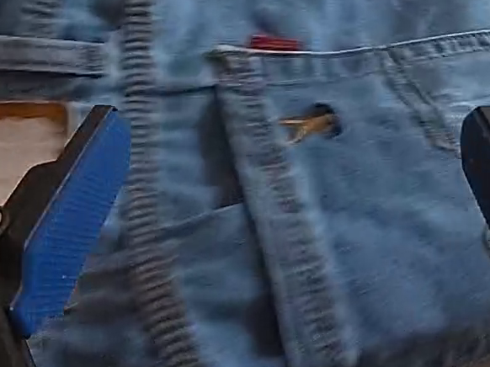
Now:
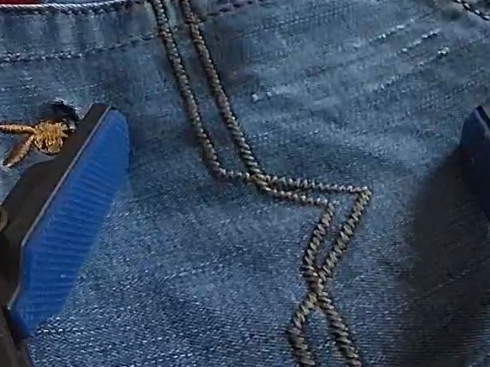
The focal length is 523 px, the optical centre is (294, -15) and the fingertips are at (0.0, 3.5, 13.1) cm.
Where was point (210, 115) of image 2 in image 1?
[424, 111]
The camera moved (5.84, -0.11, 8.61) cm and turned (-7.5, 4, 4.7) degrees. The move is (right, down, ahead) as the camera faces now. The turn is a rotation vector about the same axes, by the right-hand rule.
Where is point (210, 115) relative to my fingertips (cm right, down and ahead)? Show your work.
Same point in image 1: (424, 111)
Lens distortion: small
Without the rotation = (424, 111) rotated by (7.5, -4, -4.7) degrees = (390, 30)
Disparity in x = 390 - 210 = 180 px
Pixels from centre = 390 - 294 = 96 px
Depth = (focal length · move right - pixels from centre · move ahead) / disparity = (523 · 5.84 - 96 · 8.61) / 180 = (3054.32 - 826.56) / 180 = 2227.76 / 180 = 12.4 cm
Right of the camera = (x - centre x) · depth / focal length = (210 - 294) · 12.4 / 523 = -2.0 cm
Down from the camera = (y - centre y) · depth / focal length = (115 - (-15)) · 12.4 / 523 = 3.1 cm
From the fingertips = (right, down, depth) - fingertips = (-2.0, 3.1, 12.4) - (0.0, 3.5, 13.1) = (-2.0, -0.4, -0.7) cm
Between the fingers? maybe
